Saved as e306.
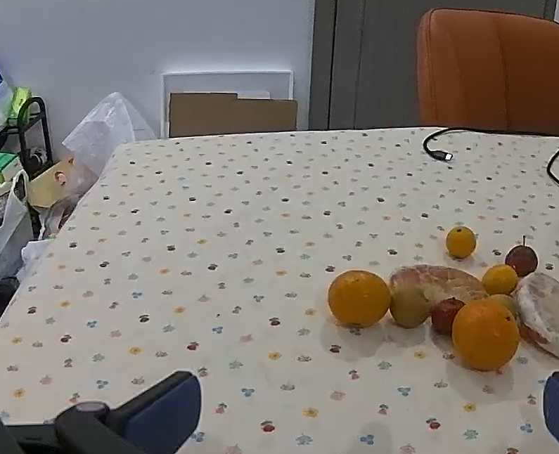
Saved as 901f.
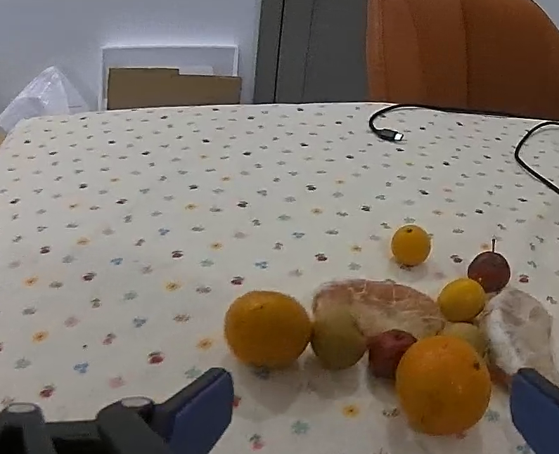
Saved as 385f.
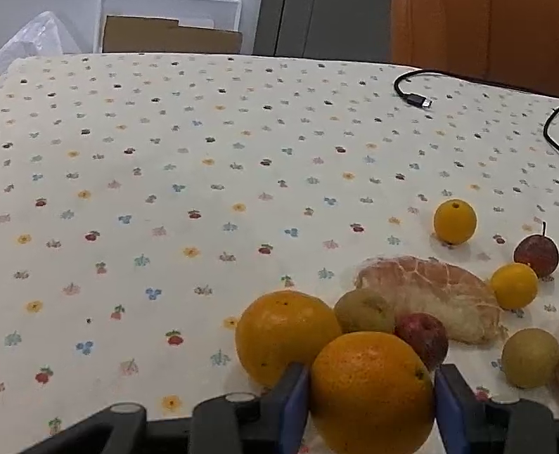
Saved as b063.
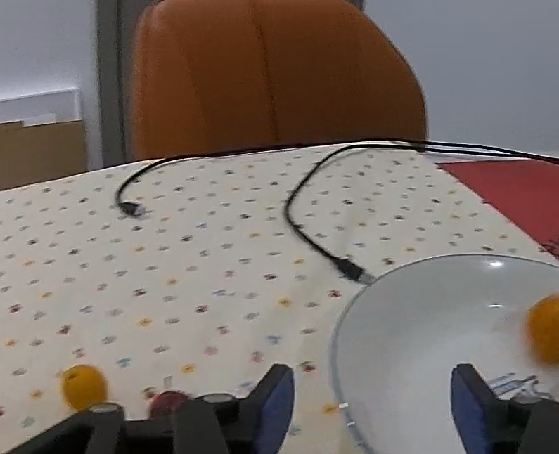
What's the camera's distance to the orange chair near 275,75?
0.718 m
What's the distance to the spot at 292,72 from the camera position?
0.726 m
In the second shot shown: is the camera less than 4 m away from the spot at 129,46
yes
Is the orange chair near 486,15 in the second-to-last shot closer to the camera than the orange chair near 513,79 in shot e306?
yes
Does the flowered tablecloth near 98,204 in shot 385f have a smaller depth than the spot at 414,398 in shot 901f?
no
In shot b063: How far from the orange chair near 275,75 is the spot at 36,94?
1.115 m
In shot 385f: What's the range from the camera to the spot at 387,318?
0.205 m
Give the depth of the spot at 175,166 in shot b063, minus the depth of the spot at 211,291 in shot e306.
0.140 m
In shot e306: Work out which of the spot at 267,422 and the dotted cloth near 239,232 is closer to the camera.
the spot at 267,422
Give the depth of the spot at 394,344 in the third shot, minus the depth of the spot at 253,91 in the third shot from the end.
-1.599 m
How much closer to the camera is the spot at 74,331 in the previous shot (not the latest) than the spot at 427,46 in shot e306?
0.512 m
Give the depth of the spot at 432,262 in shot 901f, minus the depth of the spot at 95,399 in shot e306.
0.043 m
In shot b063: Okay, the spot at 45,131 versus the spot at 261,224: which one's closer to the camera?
the spot at 261,224
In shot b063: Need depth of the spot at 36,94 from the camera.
1.496 m
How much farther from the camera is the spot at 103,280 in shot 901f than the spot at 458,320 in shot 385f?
0.072 m
